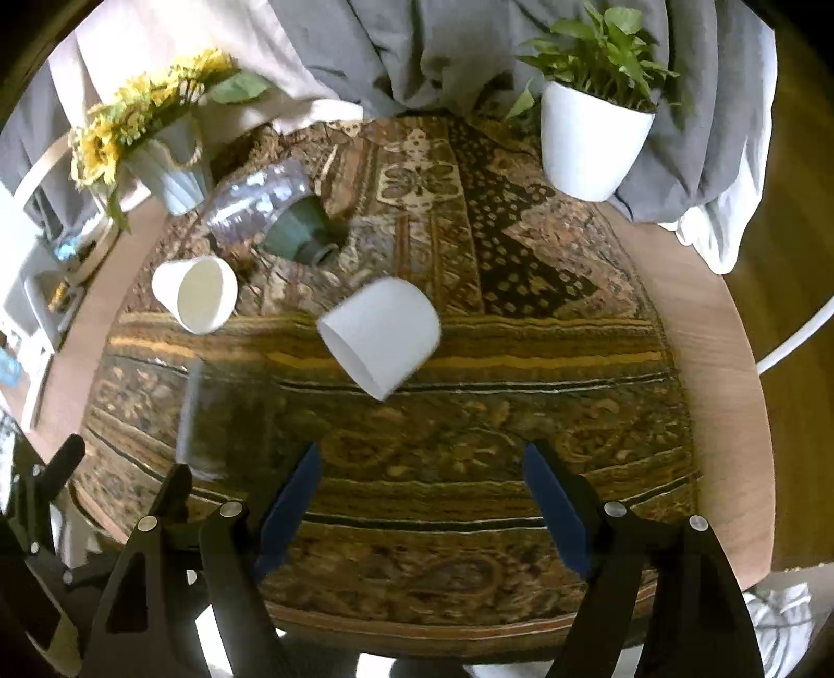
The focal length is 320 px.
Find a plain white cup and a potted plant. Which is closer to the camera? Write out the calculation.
Plain white cup: at (383, 330), depth ≈ 19.3 cm
Potted plant: at (178, 170), depth ≈ 31.9 cm
Depths: 19.3 < 31.9
Closer: plain white cup
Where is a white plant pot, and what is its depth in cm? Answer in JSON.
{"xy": [592, 140], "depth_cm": 25.4}
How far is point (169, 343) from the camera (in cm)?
26.9
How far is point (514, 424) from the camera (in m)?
0.22
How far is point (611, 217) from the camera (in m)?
0.33
